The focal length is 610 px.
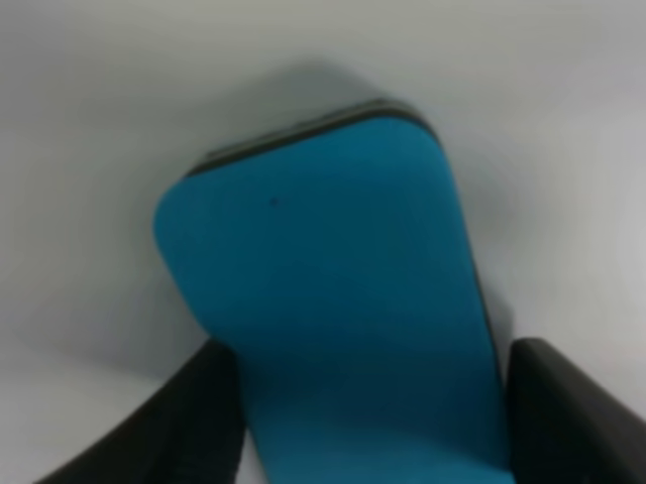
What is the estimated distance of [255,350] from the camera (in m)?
0.108

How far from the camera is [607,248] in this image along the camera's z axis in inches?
4.59

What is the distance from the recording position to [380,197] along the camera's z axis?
0.097 m

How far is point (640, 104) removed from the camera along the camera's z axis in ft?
0.355

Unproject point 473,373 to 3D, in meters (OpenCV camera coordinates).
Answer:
(0.026, 0.023, 0.107)

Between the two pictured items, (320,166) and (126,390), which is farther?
(126,390)

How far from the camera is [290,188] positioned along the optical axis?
9.7 cm

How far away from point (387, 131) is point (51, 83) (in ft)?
0.199

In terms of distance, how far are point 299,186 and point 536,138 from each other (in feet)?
0.148

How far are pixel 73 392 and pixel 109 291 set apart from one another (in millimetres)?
25

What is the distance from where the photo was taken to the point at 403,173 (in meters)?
0.096

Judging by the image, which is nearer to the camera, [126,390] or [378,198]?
[378,198]

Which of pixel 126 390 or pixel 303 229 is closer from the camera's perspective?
pixel 303 229

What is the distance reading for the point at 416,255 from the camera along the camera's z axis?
100mm

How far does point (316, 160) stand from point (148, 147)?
3.5 centimetres

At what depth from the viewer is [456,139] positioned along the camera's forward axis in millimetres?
111

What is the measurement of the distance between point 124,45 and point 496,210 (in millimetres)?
73

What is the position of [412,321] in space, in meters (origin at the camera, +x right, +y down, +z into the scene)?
(0.015, 0.014, 0.105)

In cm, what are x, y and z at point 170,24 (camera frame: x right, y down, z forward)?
(-2.6, -3.7, 10.6)

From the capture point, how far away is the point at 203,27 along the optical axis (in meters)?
0.106

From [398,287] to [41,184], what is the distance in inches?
2.71
